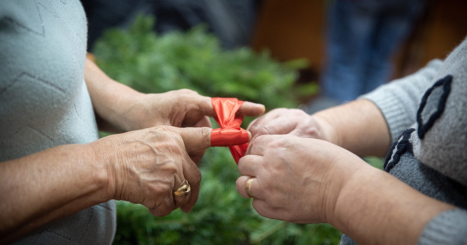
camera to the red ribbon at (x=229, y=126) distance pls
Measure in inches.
The camera is 23.2 in from the red ribbon at (x=229, y=126).
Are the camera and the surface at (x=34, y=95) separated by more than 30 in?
no
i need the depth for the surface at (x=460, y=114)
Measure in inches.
Somewhere near 16.7 in.
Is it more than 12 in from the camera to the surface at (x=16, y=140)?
yes
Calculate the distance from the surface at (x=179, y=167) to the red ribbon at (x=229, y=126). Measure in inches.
About 3.8 in, straight-line.
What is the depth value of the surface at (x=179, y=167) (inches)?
Somewhere near 21.4 in.
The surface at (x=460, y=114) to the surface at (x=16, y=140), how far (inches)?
About 19.1 in, straight-line.
